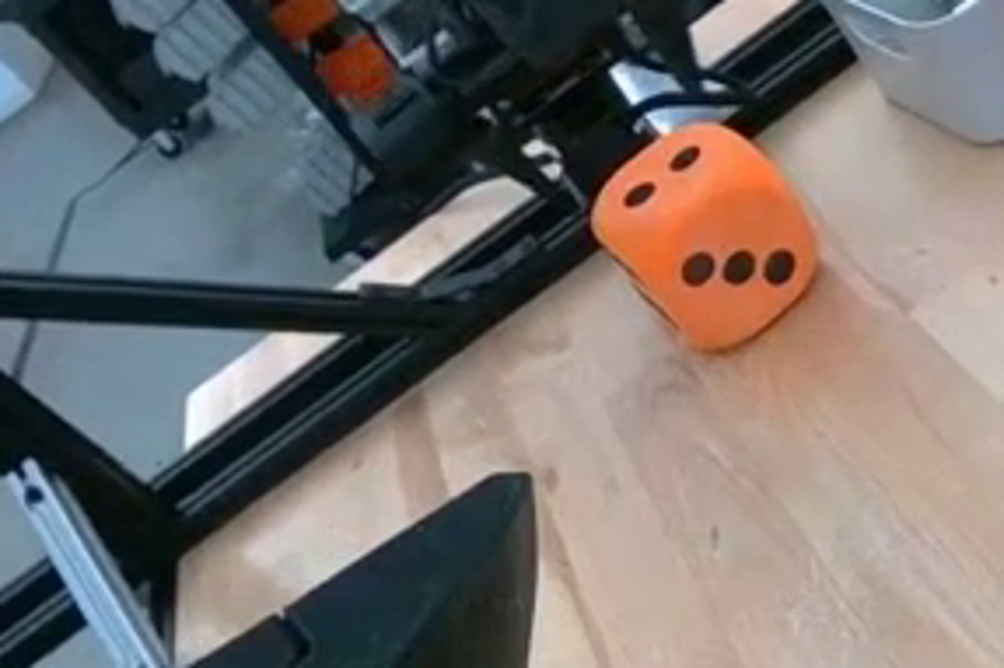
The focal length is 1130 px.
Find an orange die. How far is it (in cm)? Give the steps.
Pixel: (708, 232)
Opposite edges: (634, 155), (785, 306)
Size in pixels = √((785 − 634)² + (306 − 155)²) = 214 px
True size ≈ 10.4 cm
Depth = focal length × true size / size in pixels = 1130 × 10.4 / 214 = 54.9 cm
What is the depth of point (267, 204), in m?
3.272
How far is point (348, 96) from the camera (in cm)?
261.5
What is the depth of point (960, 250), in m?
0.517
